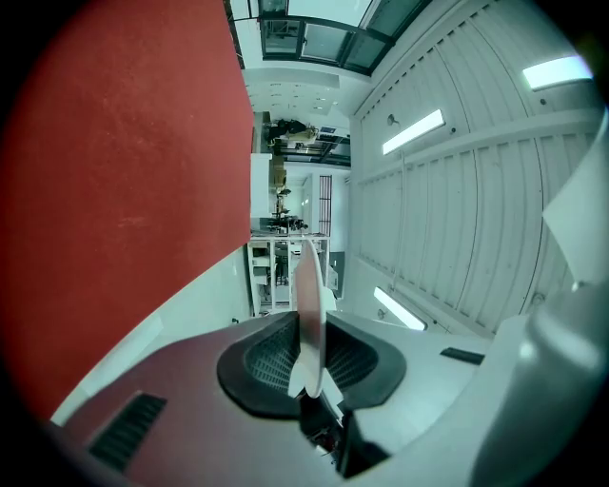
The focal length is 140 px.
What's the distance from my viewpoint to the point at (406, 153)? It's about 1.71 m away.
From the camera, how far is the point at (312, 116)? 2.94 m.
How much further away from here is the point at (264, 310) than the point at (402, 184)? Estimated 1.35 m.
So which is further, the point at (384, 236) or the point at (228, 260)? The more distant is the point at (384, 236).
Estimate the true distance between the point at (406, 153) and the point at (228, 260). Just about 3.15 m.
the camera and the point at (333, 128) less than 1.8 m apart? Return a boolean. false
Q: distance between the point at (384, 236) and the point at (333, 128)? About 3.37 m apart.
